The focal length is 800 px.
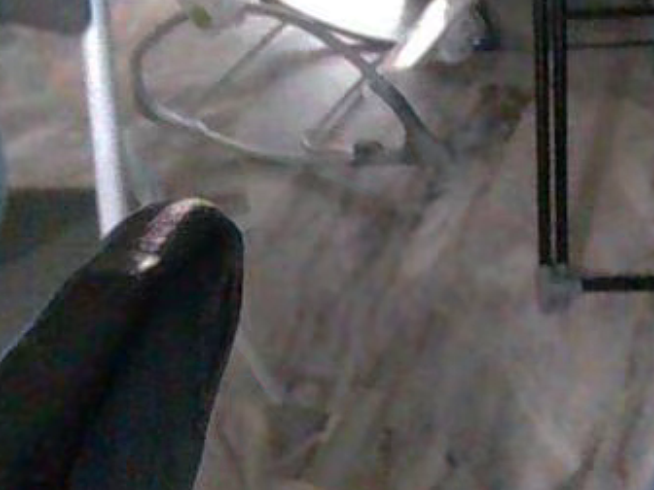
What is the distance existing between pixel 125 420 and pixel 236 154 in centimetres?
128.0

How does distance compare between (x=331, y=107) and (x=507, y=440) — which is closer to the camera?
(x=507, y=440)

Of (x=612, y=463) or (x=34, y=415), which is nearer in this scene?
(x=34, y=415)

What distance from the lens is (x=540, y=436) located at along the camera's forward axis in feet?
2.83

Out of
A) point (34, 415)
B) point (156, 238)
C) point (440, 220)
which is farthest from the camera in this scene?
point (440, 220)

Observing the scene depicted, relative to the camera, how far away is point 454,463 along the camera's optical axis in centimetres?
86.1

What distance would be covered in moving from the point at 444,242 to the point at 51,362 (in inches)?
41.53

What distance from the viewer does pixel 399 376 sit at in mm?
957

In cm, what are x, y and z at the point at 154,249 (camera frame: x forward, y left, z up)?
(8.4, 1.7, 0.0)

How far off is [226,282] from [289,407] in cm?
87.7

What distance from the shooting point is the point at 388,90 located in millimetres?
1126

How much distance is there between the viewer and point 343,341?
1.01 meters

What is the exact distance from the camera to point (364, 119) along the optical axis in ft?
4.41

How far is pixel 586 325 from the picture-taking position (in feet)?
3.14

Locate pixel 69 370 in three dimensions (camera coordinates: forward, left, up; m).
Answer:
(0.068, 0.020, -0.010)

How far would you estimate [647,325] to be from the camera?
0.94m

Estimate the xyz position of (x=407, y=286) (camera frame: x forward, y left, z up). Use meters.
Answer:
(1.058, -0.109, -0.055)

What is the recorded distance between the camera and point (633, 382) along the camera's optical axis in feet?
2.90

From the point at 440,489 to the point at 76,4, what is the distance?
23.10 inches

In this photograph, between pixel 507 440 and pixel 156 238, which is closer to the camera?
pixel 156 238

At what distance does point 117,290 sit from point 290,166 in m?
1.22

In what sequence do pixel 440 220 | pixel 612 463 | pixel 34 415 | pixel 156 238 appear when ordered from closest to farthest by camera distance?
1. pixel 34 415
2. pixel 156 238
3. pixel 612 463
4. pixel 440 220

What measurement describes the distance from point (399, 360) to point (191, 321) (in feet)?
2.96
